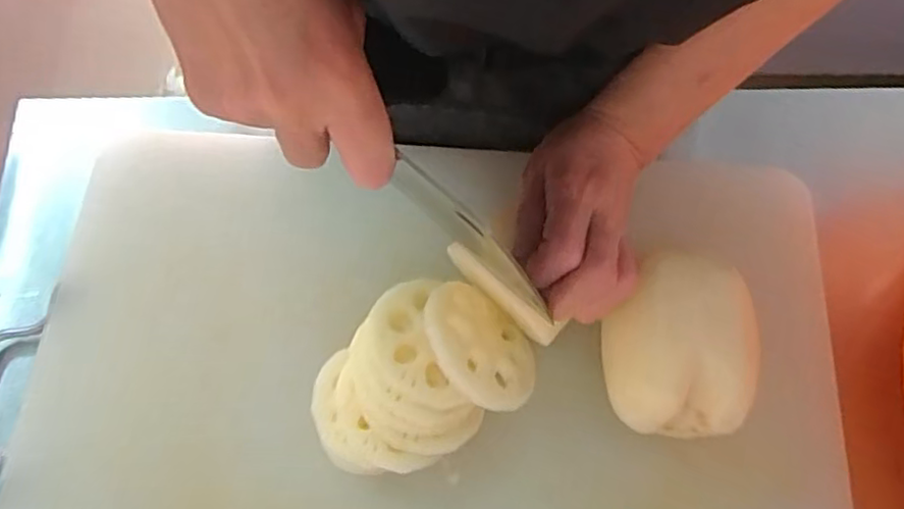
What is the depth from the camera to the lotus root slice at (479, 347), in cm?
35.3
